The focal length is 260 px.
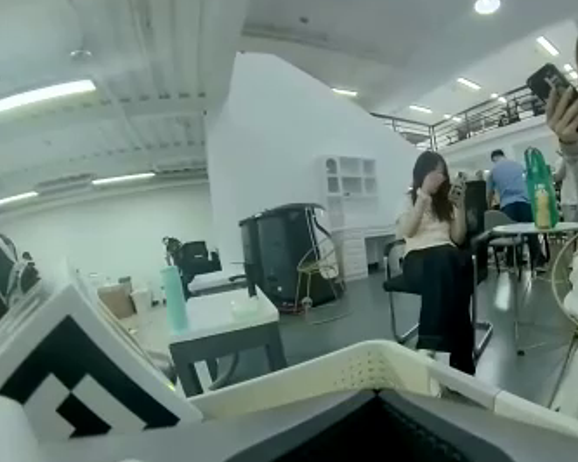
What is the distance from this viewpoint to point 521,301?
149.6 cm

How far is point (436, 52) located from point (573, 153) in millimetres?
6307

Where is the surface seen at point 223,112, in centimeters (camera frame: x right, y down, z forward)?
(-80.0, -135.1, 306.0)

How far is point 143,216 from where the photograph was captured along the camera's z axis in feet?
16.54

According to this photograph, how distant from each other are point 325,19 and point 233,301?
576.8cm

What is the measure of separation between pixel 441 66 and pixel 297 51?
3233 millimetres

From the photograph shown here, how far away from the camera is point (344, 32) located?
4.93 metres

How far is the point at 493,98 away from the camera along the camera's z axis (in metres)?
4.35

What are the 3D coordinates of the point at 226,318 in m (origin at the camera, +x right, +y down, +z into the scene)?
(-0.246, 0.323, 0.995)

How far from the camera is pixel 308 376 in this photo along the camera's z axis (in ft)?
0.84

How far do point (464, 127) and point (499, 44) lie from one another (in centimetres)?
205.0

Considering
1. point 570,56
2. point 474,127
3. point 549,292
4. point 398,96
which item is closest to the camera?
point 549,292

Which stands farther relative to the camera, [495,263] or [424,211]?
[495,263]

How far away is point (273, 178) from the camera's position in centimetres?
356.7

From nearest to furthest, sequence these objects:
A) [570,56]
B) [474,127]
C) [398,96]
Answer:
[570,56] < [474,127] < [398,96]

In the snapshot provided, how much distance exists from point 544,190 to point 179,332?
159.0 centimetres

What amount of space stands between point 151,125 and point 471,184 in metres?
4.24

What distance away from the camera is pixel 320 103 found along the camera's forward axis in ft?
13.19

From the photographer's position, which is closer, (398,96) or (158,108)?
(158,108)

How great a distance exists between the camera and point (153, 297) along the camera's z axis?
16.248 feet

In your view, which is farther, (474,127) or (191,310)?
(474,127)

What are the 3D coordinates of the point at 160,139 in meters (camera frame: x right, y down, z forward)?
(-2.165, -1.492, 4.403)

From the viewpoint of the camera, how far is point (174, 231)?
5158 millimetres
